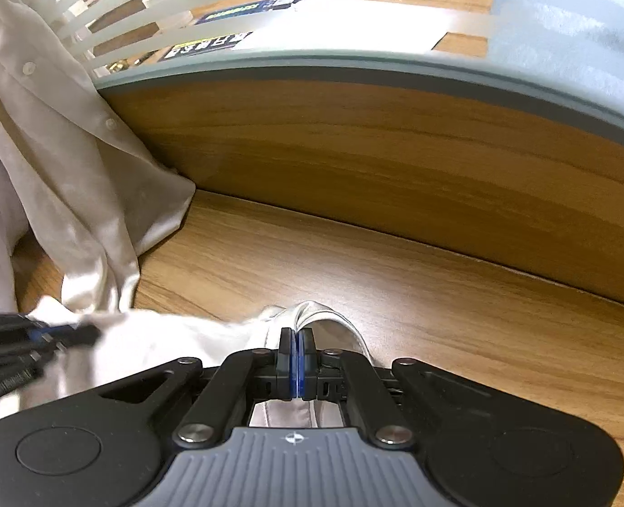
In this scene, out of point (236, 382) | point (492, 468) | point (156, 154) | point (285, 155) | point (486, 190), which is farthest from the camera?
point (156, 154)

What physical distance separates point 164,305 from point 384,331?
0.17 m

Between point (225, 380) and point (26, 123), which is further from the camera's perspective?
point (26, 123)

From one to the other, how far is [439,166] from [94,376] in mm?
288

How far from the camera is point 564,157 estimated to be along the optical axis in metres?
0.11

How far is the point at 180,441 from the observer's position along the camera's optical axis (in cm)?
4.8

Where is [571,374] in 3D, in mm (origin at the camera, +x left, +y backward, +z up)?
(-160, -152, -73)

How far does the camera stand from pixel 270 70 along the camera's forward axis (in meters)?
0.15

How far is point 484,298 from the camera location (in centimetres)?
19.5

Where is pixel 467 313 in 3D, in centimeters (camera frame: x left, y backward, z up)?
(-9.7, -19.4, -3.7)

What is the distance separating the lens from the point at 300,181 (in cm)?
22.8

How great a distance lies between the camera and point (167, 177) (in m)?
0.27

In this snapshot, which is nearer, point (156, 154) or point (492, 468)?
point (492, 468)

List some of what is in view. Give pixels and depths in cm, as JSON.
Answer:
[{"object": "wooden worktop", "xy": [440, 312], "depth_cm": 19.9}, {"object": "grey-green rail", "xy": [350, 68], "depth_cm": 12.8}, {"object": "warm brown wood-grain tabletop", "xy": [395, 294], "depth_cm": 21.3}]

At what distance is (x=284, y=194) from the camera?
25.2 cm

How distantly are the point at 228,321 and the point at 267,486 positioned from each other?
0.20 meters

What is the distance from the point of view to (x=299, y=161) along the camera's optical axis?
0.684 ft

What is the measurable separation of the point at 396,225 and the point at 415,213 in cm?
2.3
